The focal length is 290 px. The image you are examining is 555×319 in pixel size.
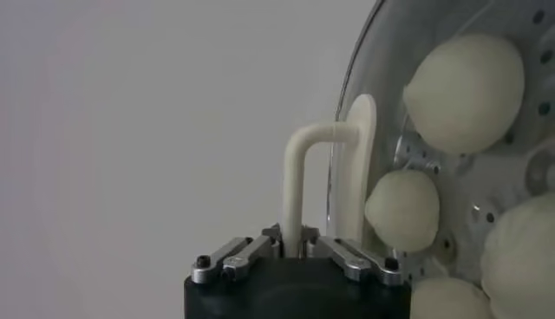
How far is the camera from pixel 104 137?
1.600 ft

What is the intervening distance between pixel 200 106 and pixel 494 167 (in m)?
0.423

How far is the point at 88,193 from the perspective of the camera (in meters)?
0.501

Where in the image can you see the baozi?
[464,91]

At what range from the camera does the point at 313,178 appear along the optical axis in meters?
0.526

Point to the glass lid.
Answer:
(346, 96)

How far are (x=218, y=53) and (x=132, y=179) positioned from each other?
10.49 inches

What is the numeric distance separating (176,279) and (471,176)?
1.718ft

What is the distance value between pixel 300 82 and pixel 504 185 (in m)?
0.355

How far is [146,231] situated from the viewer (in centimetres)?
52.6

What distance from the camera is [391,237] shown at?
9.56 inches

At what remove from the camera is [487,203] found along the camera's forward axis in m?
0.193

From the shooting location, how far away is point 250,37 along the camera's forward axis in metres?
0.467

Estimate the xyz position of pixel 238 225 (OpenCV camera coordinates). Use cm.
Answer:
(-7.6, 12.1, 53.4)

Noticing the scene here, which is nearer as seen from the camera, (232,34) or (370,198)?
(370,198)

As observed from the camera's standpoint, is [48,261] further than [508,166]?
Yes

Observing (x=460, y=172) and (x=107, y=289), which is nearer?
(x=460, y=172)

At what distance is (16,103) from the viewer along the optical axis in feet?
1.538

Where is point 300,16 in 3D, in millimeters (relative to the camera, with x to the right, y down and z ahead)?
(36, -235, 464)
